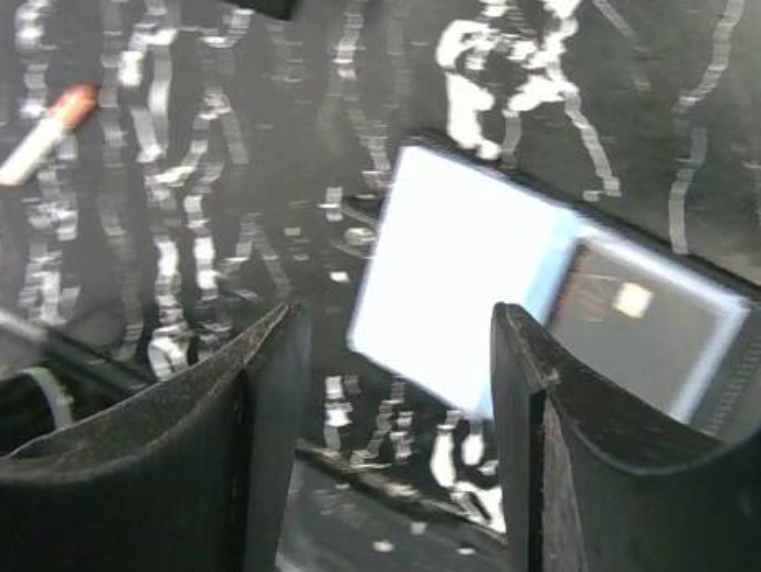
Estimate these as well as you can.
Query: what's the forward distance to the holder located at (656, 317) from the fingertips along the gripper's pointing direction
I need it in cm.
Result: ~5.1 centimeters
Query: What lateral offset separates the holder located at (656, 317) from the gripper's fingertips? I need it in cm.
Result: 8.5 centimeters right
